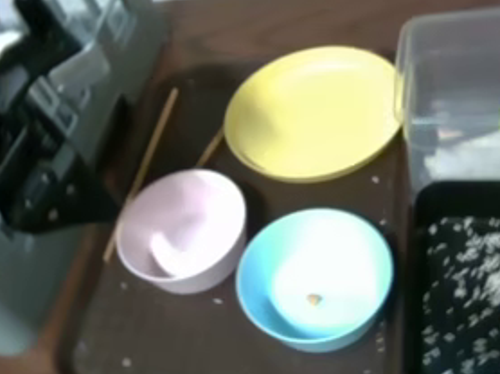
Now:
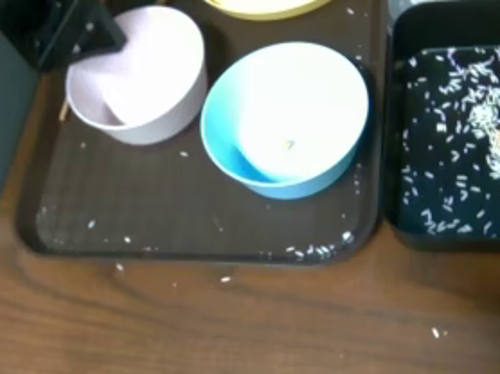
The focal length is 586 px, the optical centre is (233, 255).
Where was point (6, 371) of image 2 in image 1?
out of view
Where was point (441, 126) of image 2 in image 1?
[459, 292]
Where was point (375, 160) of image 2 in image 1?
[397, 320]
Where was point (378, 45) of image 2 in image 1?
[401, 212]
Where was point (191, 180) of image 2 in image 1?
[224, 329]
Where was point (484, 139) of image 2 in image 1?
[499, 307]
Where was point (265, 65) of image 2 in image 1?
[297, 228]
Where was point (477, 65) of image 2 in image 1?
[492, 237]
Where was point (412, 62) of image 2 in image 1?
[432, 229]
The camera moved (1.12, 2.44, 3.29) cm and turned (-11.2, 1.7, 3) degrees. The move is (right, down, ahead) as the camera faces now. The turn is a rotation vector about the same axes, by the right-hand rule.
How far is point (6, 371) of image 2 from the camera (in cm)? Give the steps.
Same point in image 1: out of view, so can't triangulate
Estimated depth ~ 45.6 cm
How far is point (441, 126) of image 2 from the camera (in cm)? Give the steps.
Same point in image 1: (459, 292)
Lens distortion: small
With the camera's turn undone = (459, 292) rotated by (11.2, -1.7, -3) degrees = (440, 166)
Disparity in y = 166 - 126 = 40 px
Pixels from centre = 166 - 255 = -89 px
Depth = (focal length * move down - pixels from centre * move ahead) / disparity = (586 * 2.44 - (-89) * 3.29) / 40 = (1429.84 - (-292.81)) / 40 = 1722.65 / 40 = 43.1 cm
